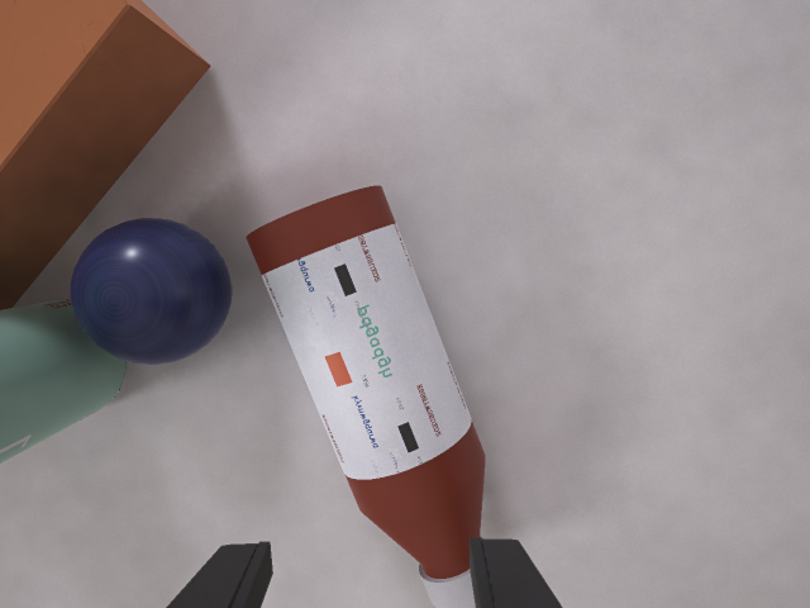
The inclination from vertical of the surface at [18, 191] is 0°.
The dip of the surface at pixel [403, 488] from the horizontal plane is 5°.
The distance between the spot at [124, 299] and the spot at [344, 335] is 8cm.
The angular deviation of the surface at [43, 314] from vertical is 0°.
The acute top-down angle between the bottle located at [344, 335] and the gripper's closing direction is 70°.
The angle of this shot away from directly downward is 8°.
